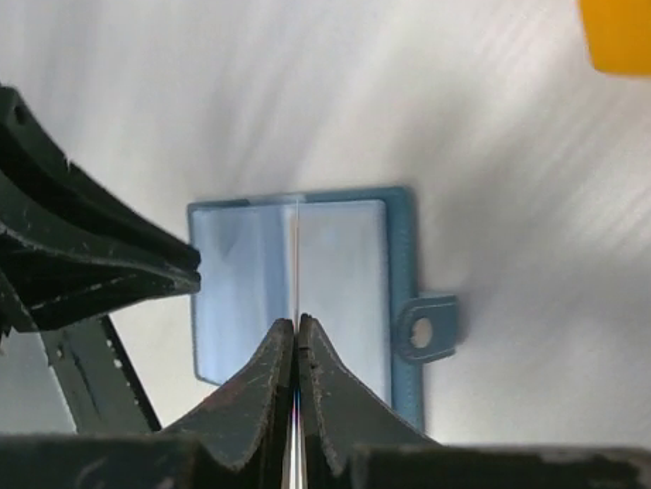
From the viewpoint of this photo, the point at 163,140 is 340 millimeters away.
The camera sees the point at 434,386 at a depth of 211 millimeters.
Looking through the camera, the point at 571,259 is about 171 millimeters away.
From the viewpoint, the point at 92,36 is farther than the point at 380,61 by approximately 183 millimeters.
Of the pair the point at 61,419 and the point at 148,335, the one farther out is the point at 61,419.
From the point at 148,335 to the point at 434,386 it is 232 millimeters.
